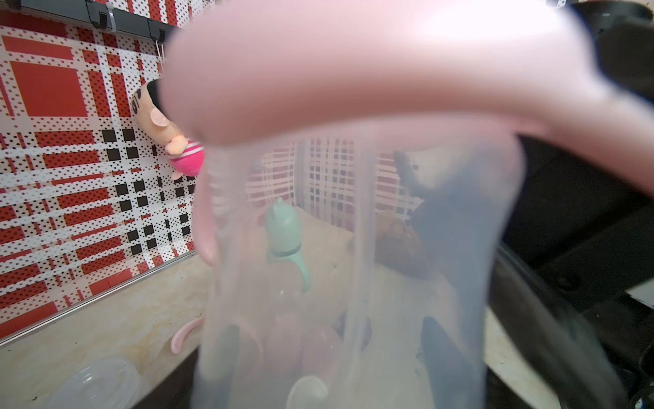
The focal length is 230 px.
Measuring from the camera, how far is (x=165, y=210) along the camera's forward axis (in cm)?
56.2

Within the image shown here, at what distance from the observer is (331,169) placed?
0.389 feet

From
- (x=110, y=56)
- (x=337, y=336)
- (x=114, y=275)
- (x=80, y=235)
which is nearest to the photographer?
(x=337, y=336)

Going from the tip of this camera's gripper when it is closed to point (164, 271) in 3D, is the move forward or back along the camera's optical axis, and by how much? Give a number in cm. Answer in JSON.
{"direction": "forward", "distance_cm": 41.4}

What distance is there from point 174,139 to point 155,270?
0.986 feet

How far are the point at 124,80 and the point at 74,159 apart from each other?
162 millimetres

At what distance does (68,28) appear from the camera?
1.193ft

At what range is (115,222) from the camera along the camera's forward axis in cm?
48.1

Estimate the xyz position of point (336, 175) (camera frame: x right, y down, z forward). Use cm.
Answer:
(0.3, -1.3, 11.8)

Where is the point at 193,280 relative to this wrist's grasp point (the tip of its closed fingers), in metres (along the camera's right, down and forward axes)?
(-0.292, 0.106, 0.396)

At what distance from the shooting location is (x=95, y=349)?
1.123 ft

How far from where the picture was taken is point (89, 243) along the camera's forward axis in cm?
45.3

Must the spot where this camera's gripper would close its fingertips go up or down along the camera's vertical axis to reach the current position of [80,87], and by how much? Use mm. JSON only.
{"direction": "up", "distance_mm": 233}

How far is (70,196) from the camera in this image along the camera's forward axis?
415 mm

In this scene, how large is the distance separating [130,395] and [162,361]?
0.616 ft

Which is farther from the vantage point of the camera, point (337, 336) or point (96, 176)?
point (96, 176)

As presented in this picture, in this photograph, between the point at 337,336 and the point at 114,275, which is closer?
the point at 337,336

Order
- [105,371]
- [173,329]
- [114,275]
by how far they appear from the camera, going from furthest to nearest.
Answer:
1. [114,275]
2. [173,329]
3. [105,371]

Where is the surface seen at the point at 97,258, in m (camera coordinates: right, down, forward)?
(-0.478, 0.108, 0.470)

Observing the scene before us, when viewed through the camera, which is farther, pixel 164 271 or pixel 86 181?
pixel 164 271

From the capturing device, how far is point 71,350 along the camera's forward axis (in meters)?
0.34

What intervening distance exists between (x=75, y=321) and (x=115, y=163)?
0.888 ft

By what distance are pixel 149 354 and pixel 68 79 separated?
43.2 centimetres

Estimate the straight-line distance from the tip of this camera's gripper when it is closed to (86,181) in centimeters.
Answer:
57.0

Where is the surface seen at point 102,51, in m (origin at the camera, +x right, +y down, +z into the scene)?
(-0.400, -0.247, 0.402)

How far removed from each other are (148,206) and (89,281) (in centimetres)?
17.1

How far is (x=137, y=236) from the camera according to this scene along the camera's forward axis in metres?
0.52
